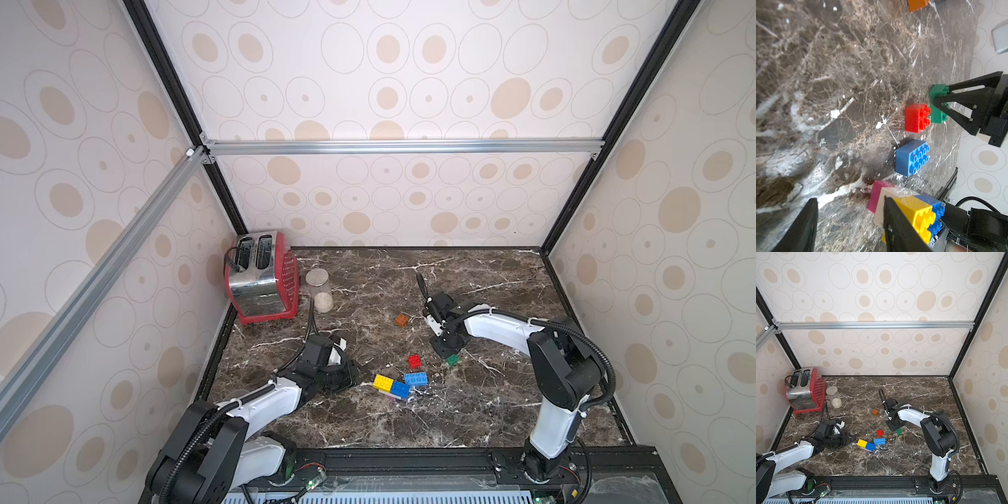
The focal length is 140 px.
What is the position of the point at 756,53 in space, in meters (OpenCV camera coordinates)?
(-0.063, -0.034, 0.059)

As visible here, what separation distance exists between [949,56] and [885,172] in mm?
311

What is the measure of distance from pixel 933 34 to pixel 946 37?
8.3 cm

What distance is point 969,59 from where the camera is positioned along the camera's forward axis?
607 mm

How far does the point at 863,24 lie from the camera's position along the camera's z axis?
0.122m

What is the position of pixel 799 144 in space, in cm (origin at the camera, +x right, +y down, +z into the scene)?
(-5.4, 1.2, 8.4)

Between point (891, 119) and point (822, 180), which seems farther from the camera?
point (891, 119)

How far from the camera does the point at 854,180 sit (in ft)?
0.445

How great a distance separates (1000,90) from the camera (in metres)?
0.228

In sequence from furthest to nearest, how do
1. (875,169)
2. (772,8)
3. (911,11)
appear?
(911,11) > (875,169) > (772,8)

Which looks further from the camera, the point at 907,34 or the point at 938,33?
the point at 938,33

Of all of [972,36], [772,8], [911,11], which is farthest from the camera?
[972,36]

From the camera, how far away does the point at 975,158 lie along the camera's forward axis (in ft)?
2.338

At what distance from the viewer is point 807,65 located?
0.083 meters

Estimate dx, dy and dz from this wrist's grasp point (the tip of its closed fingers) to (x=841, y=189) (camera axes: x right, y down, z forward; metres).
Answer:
(-0.015, 0.004, 0.030)

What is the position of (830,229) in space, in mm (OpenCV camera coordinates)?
(-45, 86, 118)

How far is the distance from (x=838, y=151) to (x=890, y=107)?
89 mm

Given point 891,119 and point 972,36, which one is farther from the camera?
point 972,36

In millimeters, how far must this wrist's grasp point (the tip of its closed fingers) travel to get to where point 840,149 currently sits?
42

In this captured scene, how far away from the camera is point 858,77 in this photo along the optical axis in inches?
4.91

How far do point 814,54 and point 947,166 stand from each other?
0.553m

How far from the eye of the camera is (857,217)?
0.148 meters

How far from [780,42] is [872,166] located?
0.441 ft

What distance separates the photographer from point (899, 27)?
0.560 ft

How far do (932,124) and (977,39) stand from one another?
561mm

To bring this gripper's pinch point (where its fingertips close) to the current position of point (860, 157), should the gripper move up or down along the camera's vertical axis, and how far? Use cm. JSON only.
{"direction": "up", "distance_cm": 2.0}

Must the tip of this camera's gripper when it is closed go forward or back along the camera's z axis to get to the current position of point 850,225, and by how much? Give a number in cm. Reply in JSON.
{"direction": "forward", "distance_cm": 4.8}
